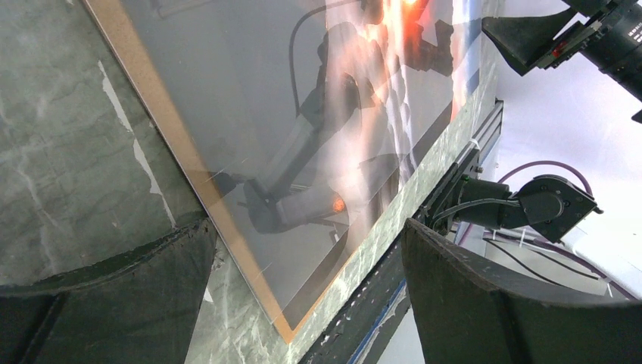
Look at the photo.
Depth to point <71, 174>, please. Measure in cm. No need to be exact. 10 cm
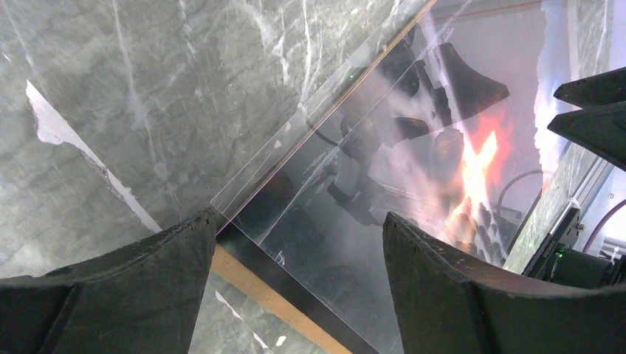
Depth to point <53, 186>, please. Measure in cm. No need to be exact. 11 cm
